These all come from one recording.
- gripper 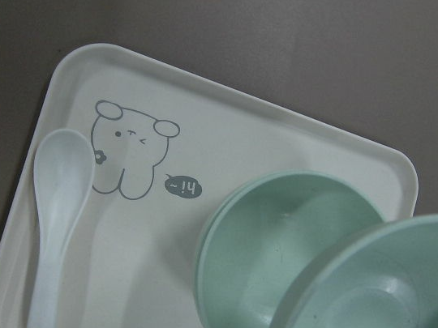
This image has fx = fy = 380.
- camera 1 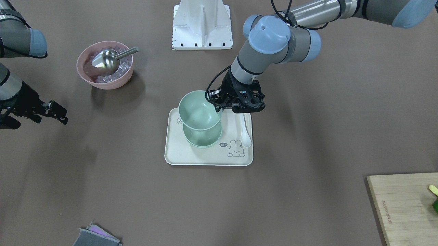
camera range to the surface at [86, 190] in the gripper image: 10.0 inches
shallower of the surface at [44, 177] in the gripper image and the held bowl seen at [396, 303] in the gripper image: the held bowl seen at [396, 303] in the gripper image
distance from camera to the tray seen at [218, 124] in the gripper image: 11.5 inches
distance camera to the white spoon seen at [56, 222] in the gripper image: 9.8 inches
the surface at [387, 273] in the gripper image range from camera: 7.3 inches
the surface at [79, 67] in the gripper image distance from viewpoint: 10.3 inches
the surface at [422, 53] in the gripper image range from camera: 13.6 inches
